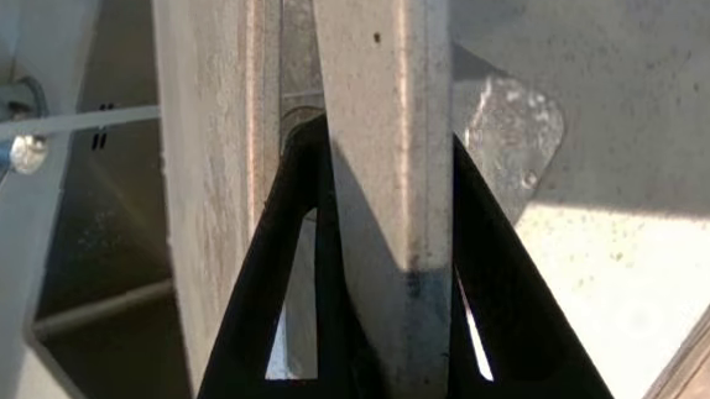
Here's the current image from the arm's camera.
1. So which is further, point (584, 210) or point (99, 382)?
point (99, 382)
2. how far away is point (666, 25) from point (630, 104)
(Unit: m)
0.041
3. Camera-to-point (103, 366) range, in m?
0.851
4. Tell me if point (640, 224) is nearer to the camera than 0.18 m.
No.
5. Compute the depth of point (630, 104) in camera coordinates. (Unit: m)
0.403
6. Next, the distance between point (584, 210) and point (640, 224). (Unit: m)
0.030
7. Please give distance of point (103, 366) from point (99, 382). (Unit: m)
0.021
